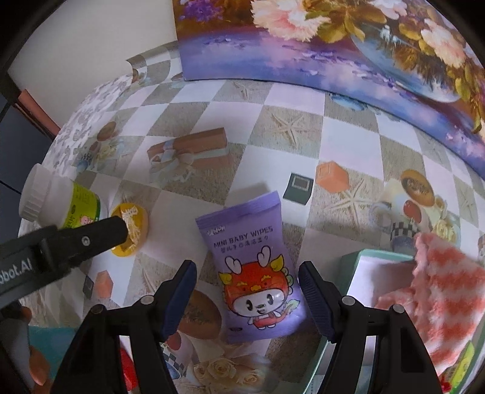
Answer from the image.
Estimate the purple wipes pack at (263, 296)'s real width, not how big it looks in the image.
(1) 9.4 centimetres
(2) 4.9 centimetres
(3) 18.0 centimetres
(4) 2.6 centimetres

(2) 4.9 centimetres

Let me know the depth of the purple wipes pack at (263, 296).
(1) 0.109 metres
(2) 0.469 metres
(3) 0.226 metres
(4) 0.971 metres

(1) 0.109 metres

